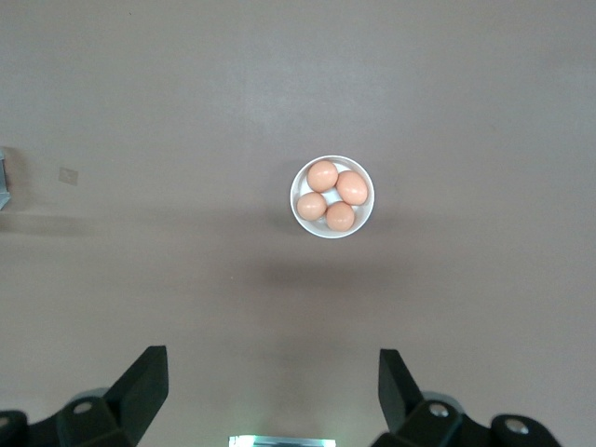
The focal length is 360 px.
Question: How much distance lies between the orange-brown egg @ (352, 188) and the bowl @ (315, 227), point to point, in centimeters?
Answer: 8.0

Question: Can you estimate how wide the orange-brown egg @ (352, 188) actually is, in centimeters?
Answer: 4.0

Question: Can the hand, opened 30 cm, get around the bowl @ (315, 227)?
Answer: yes

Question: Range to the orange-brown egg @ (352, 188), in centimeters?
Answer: 51.9

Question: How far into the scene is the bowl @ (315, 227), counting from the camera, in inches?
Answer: 21.2

